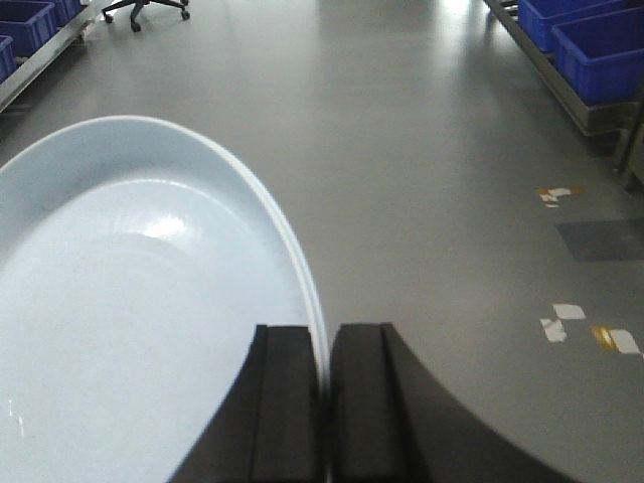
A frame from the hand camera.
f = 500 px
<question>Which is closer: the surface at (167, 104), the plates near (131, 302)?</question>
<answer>plates near (131, 302)</answer>
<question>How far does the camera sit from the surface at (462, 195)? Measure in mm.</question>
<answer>1729</answer>
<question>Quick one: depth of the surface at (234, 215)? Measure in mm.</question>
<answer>163</answer>
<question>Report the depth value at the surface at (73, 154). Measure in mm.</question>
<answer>181</answer>
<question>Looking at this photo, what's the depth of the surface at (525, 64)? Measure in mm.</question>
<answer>2444</answer>
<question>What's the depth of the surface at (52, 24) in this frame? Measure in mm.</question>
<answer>2886</answer>
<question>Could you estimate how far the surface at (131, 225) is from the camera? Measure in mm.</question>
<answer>181</answer>
